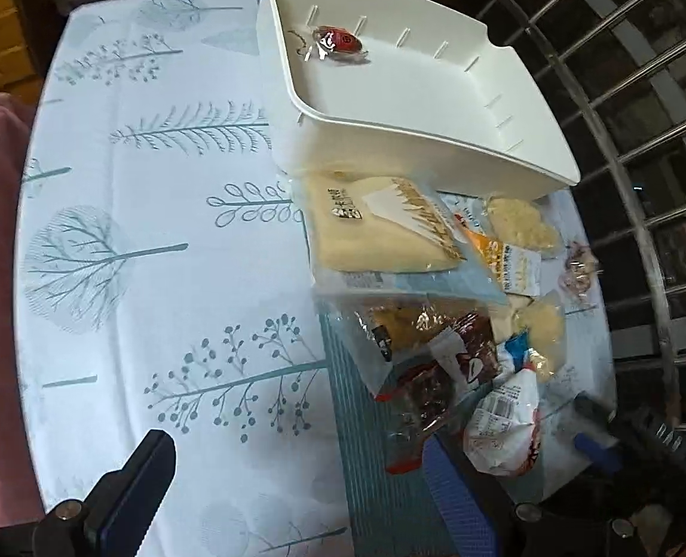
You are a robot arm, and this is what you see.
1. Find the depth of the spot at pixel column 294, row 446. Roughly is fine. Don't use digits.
Twenty-four centimetres.
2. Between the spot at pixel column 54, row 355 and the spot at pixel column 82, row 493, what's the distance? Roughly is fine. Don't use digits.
Ten centimetres.
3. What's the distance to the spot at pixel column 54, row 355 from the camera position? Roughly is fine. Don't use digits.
Nineteen centimetres.
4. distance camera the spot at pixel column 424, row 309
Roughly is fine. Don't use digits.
Twenty-five centimetres.
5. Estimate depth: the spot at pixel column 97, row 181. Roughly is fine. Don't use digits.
Twenty-four centimetres.
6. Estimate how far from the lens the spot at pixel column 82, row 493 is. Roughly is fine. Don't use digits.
Seventeen centimetres.
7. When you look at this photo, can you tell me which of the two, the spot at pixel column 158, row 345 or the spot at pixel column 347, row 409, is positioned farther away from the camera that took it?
The spot at pixel column 347, row 409.
